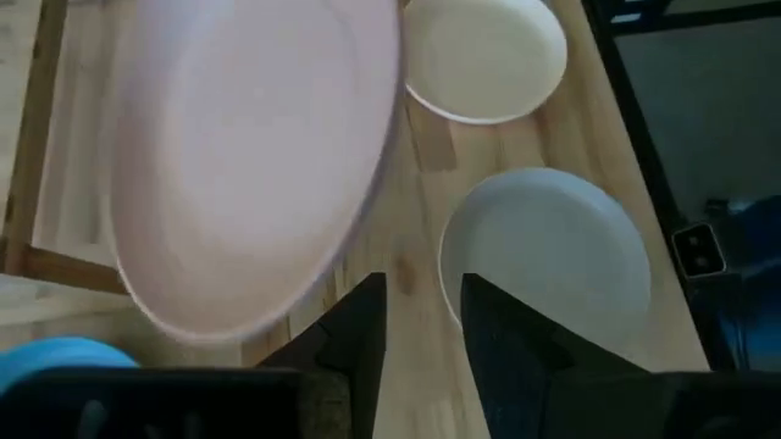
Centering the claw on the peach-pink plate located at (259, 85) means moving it 75 mm left and 53 mm up.
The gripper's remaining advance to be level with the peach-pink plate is 104 mm.
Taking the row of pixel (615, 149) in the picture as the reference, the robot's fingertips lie below it.
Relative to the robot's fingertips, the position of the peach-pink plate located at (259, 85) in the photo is higher.
